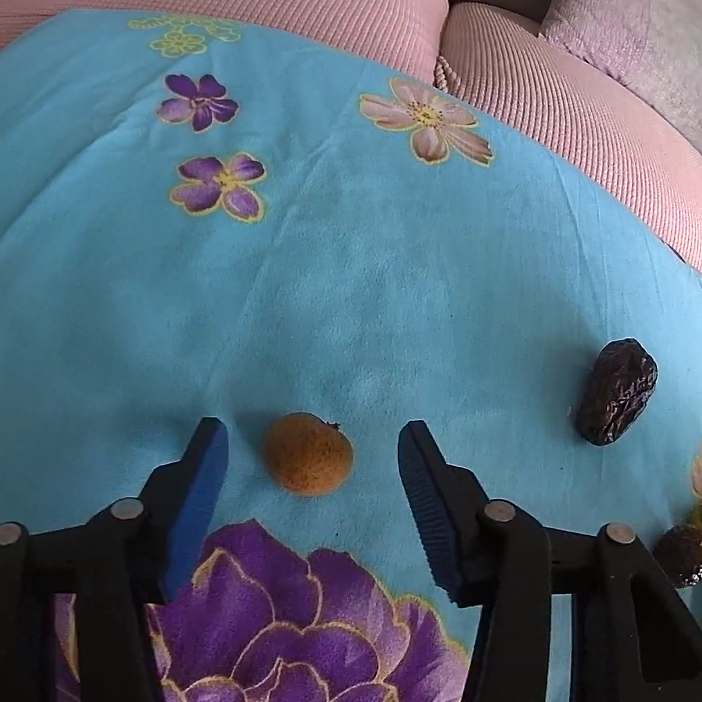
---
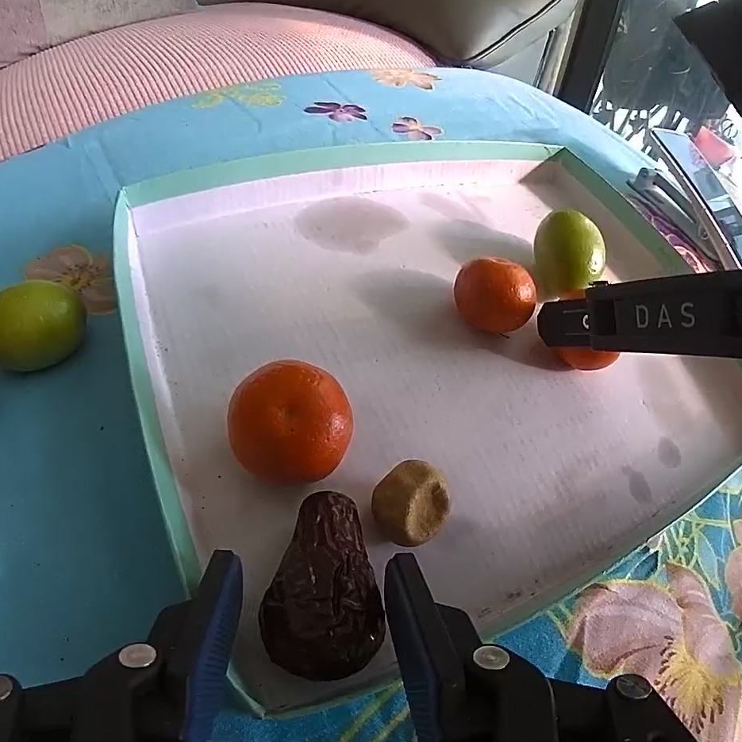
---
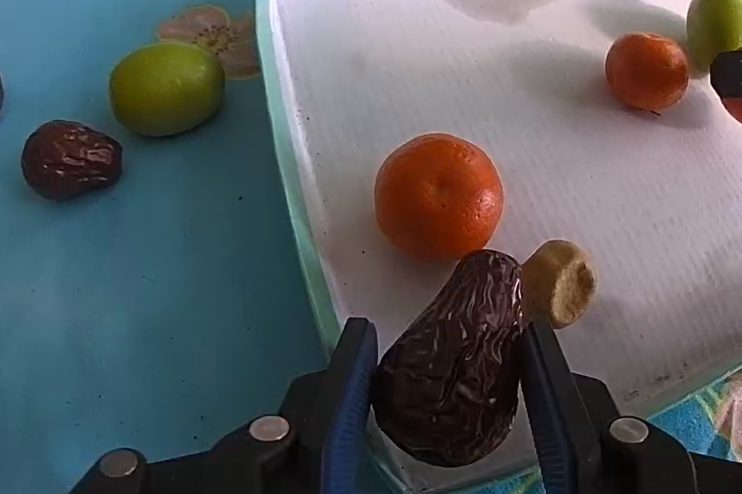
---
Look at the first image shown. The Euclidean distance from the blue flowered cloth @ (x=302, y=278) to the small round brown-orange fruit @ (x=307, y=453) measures 2.8 inches.
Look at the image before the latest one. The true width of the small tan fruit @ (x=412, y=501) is 1.0 inches.
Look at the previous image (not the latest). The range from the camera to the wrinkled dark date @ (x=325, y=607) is 4.4 inches.
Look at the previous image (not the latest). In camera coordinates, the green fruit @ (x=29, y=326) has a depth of 6.7 inches.
